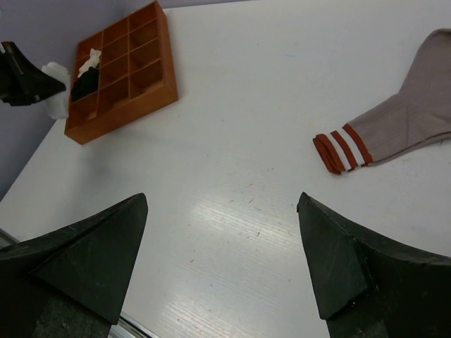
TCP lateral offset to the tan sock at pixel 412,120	right: 9.9 in
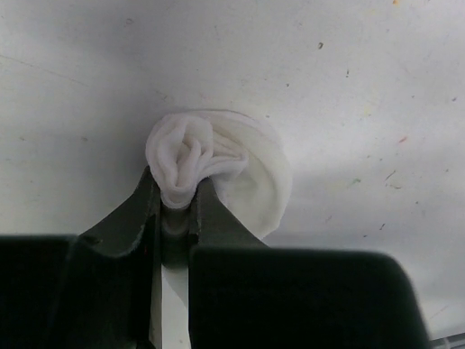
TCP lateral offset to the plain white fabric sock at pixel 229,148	right: 0.8 in
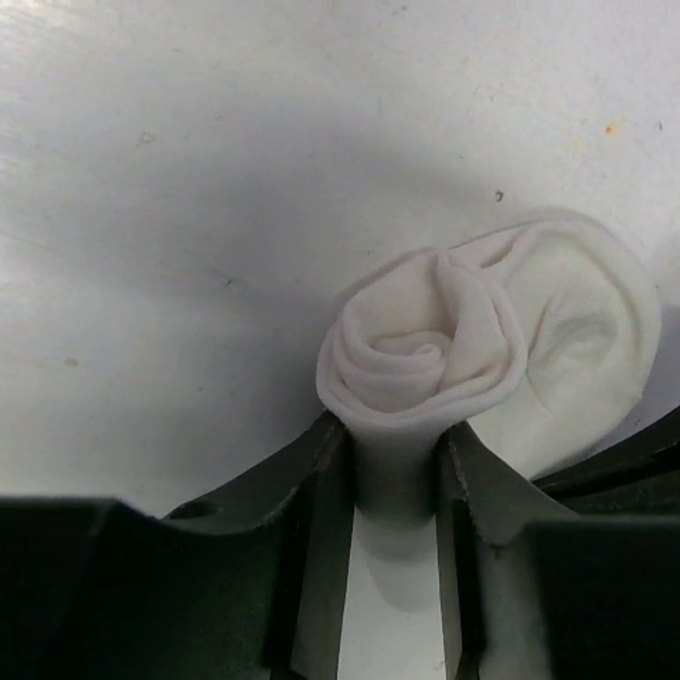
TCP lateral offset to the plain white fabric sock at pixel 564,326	right: 2.0 in
